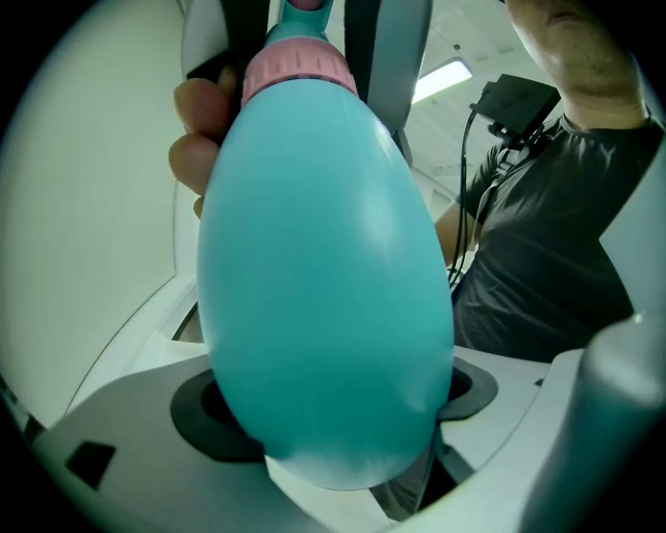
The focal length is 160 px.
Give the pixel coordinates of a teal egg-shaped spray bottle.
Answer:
(328, 280)

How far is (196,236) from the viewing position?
1305 millimetres

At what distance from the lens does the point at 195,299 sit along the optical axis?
132.8 centimetres
